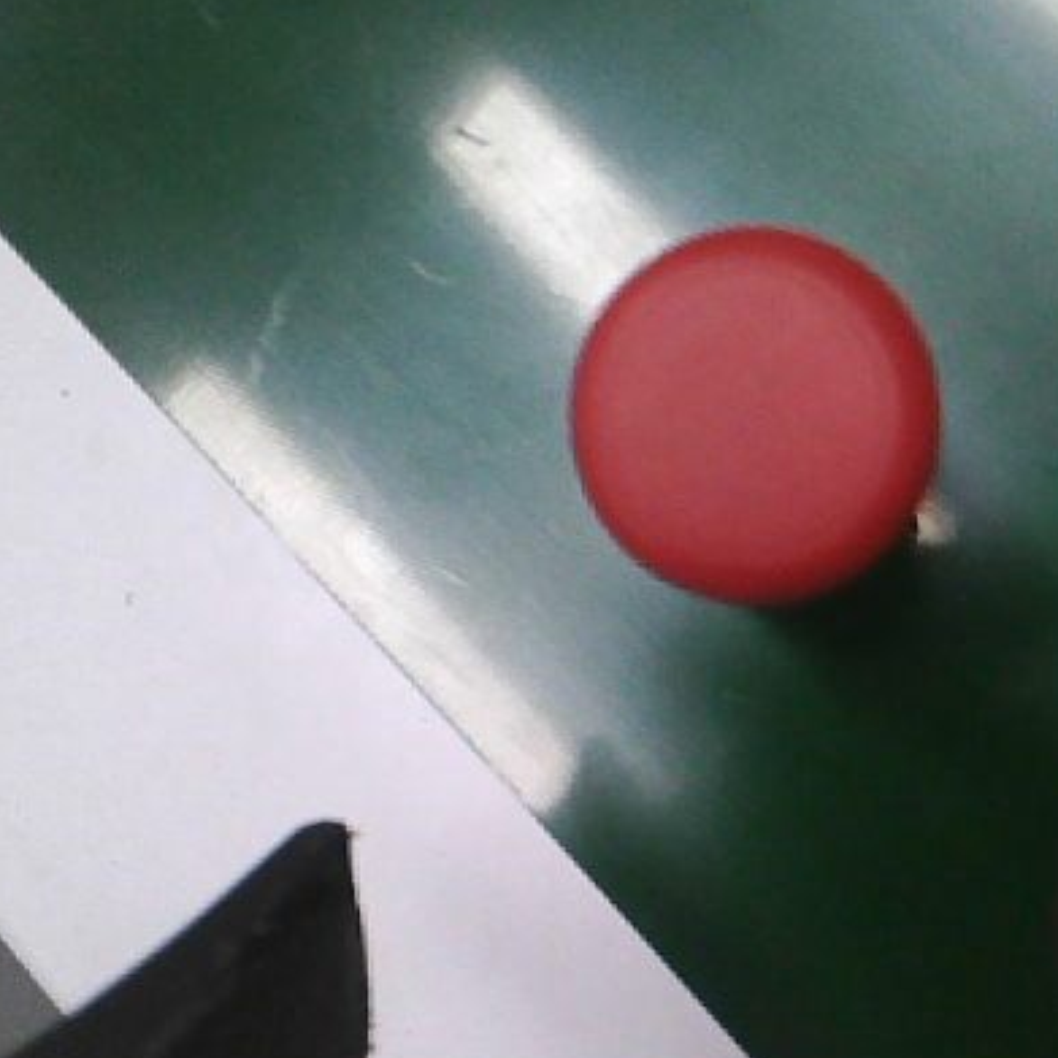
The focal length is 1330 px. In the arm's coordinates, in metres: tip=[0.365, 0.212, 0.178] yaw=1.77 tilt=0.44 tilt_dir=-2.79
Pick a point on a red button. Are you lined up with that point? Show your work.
Red button: pixel (756, 401)
Going straight down, the gripper lands at: (770, 796)
Error right in the picture ≈ 0.004 m
Error up in the picture ≈ 0.045 m
Picture right, in the arm's axes = (cos(yaw), sin(yaw)) = (cos(1.77), sin(1.77)) = (-0.198, 0.980)
Picture up, in the arm's axes = (-sin(yaw), cos(yaw)) = (-0.980, -0.198)
Move = error right · picture right + error up · picture up = 0.004 · (-0.198, 0.980) + 0.045 · (-0.980, -0.198) = (-0.045, -0.005) m
Goal = tip + move = (0.365, 0.212) + (-0.045, -0.005) = (0.320, 0.207) m
Length of the move = √((-0.045)² + (-0.005)²) = 0.045 m
Lined up (within 0.02 m)? 0.045 ≥ 0.02, so no
